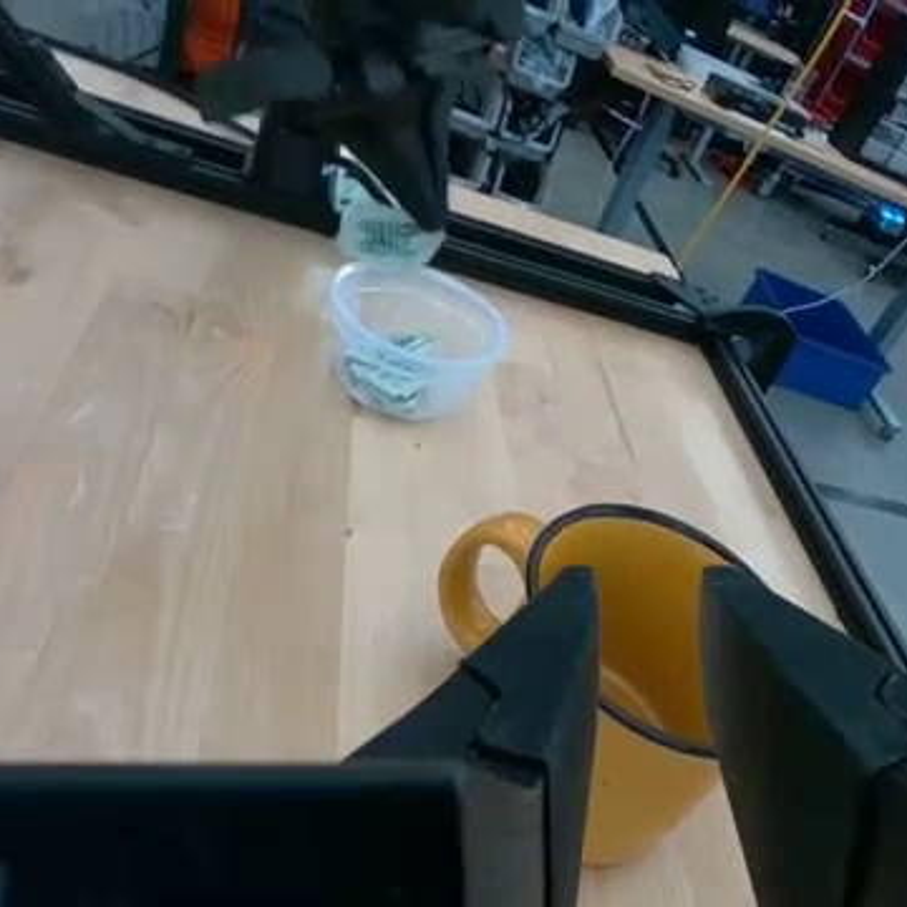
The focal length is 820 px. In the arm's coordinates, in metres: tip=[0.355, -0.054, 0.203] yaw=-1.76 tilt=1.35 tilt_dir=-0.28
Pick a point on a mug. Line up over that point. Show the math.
Mug: pixel (648, 555)
Where the gripper would land: below the picture
Gap right in the picture ≈ 0.074 m
Gap up in the picture ≈ 0.175 m
Picture right, in the arm's axes = (cos(yaw), sin(yaw)) = (cos(-1.76), sin(-1.76)) = (-0.188, -0.982)
Picture up, in the arm's axes = (-sin(yaw), cos(yaw)) = (0.982, -0.188)
Move = gap right × picture right + gap up × picture up = 0.074 × (-0.188, -0.982) + 0.175 × (0.982, -0.188) = (0.158, -0.106) m
Goal = tip + move = (0.355, -0.054) + (0.158, -0.106) = (0.513, -0.160) m
Length of the move = √(0.158² + (-0.106)²) = 0.190 m
Lined up before moving (within 0.02 m)? 0.190 ≥ 0.02, so no
